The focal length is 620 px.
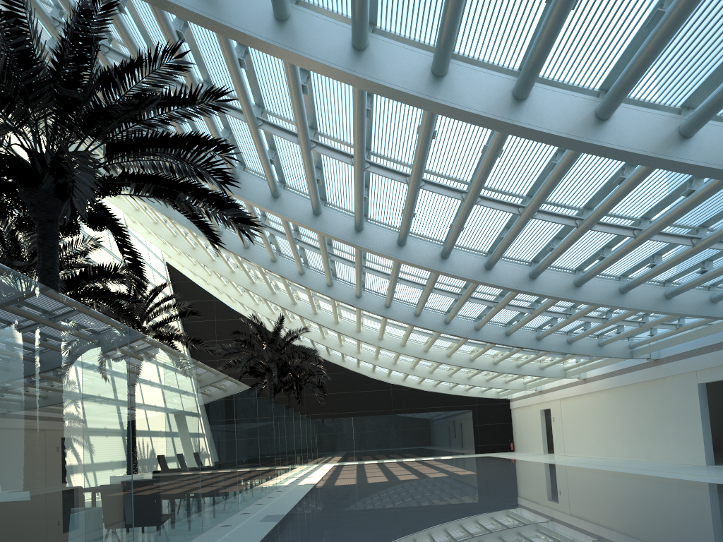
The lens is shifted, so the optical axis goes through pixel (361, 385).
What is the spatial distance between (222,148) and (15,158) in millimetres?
2445

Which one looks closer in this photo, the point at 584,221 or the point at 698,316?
the point at 584,221

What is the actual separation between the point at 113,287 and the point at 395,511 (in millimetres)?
20630

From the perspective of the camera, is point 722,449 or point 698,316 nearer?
point 698,316

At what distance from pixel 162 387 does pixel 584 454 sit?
21.8 metres

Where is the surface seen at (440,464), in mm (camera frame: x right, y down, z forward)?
(3624, 3616, 28338)

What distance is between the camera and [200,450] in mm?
9442

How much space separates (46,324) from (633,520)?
7.49 m

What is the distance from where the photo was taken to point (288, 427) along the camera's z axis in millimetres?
21720

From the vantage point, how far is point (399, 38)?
7121 millimetres

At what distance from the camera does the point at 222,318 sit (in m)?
38.0

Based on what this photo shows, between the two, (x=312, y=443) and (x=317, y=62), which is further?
(x=312, y=443)

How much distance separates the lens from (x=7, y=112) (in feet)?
22.2

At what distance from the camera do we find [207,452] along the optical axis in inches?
389

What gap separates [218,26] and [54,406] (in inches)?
192

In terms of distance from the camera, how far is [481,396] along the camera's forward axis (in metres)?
37.2

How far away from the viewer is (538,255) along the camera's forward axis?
1265 cm

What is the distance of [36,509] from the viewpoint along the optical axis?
15.1ft

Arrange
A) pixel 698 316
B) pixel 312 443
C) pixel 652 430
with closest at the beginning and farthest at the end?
pixel 698 316 < pixel 652 430 < pixel 312 443

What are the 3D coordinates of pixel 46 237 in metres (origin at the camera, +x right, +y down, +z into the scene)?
(-3.75, -1.76, 7.32)

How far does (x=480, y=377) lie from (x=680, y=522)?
76.6 feet

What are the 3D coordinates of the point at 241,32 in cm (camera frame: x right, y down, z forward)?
(-136, -402, 701)

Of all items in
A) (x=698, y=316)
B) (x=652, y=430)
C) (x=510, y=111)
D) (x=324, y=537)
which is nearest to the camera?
(x=510, y=111)
